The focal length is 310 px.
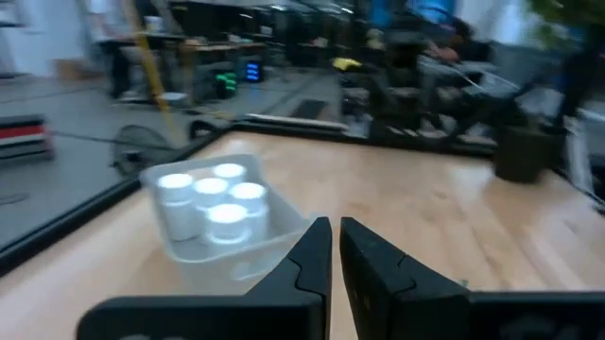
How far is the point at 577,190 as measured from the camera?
54.9 cm

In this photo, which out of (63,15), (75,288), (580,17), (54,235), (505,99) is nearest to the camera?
(75,288)

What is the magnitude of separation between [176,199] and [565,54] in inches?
28.91

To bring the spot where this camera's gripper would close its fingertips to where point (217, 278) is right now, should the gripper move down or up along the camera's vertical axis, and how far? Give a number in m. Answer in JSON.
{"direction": "down", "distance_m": 0.060}

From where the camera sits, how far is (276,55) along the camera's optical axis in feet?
18.07

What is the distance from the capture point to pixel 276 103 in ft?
15.70

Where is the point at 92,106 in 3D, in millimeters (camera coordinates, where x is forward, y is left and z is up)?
(4364, 3063, 974)

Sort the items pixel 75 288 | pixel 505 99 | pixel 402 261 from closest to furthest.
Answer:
pixel 402 261 < pixel 75 288 < pixel 505 99

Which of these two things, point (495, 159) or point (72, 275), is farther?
point (495, 159)

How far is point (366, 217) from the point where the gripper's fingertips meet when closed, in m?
0.34

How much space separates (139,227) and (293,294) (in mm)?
401

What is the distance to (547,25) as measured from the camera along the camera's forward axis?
527mm

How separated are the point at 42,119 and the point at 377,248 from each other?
3.56 m

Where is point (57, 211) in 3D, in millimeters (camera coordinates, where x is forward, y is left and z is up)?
(1961, 1604, -241)

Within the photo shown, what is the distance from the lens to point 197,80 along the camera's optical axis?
4894 mm

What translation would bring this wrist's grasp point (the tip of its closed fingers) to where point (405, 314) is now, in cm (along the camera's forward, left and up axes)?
(-5.6, -0.8, -0.6)

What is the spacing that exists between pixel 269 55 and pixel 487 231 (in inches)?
220.97

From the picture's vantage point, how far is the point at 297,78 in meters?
5.71

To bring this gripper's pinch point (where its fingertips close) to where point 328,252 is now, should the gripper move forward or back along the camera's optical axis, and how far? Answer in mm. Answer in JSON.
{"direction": "back", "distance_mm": 31}

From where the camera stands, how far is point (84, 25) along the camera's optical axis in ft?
17.40

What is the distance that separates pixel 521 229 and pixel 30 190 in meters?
2.89

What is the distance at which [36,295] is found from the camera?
0.29 metres

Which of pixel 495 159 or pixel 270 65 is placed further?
pixel 270 65

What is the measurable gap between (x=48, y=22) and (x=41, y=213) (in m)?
4.99

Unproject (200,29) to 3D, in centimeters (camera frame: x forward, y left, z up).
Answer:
(473.7, 162.0, 224.6)

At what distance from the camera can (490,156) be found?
0.67 m

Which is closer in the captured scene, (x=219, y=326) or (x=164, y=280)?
(x=219, y=326)
